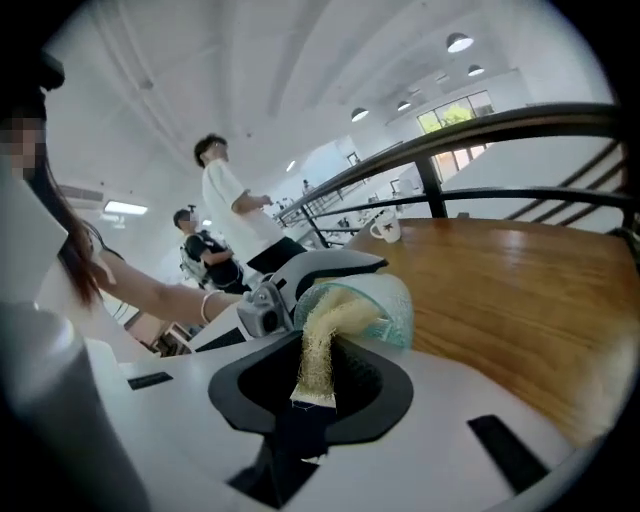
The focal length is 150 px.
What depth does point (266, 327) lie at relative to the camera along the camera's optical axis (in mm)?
118

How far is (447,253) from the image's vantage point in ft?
1.092

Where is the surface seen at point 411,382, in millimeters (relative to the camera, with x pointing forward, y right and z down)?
(43, 37, 49)

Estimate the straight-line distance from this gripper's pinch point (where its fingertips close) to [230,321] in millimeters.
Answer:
70

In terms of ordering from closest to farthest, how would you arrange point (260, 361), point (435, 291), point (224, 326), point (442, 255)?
point (260, 361) → point (224, 326) → point (435, 291) → point (442, 255)

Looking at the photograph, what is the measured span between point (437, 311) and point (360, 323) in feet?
0.874

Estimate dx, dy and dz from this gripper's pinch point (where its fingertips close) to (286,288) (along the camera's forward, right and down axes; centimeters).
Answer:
(3.6, -2.2, -2.2)

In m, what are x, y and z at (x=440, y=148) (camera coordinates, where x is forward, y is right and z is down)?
(0.344, 0.401, -0.350)

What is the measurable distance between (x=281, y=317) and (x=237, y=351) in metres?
0.071

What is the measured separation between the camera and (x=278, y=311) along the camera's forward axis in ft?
0.442

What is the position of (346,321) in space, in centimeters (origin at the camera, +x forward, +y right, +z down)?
(9.7, 2.0, 4.4)

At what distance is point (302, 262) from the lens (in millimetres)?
140

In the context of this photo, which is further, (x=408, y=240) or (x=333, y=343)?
(x=408, y=240)

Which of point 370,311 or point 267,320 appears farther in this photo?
point 267,320

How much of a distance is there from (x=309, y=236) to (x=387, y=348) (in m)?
1.299

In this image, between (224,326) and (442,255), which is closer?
(224,326)

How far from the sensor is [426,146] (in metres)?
0.372

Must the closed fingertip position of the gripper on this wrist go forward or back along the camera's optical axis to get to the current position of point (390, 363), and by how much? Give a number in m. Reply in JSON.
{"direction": "back", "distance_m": 0.049}

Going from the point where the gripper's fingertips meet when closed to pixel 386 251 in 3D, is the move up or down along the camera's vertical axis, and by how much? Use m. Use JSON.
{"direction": "up", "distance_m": 0.071}

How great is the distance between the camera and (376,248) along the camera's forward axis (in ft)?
1.808

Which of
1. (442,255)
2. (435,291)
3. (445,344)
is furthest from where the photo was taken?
(442,255)

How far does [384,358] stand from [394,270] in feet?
1.310

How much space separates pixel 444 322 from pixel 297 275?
29.0cm

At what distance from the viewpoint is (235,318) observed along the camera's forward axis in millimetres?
117

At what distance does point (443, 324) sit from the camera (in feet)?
0.718

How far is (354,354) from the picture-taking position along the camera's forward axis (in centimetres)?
7.0

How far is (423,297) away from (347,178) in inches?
28.72
